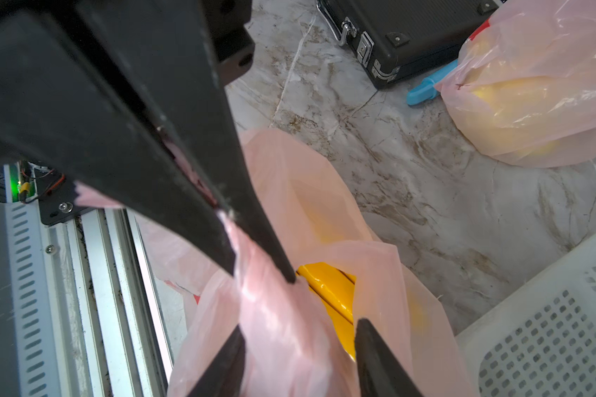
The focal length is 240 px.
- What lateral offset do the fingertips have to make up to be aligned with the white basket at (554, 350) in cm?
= right 28.3
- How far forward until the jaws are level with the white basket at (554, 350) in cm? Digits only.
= 10.7
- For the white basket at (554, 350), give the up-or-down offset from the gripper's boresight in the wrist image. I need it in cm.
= down 17.7
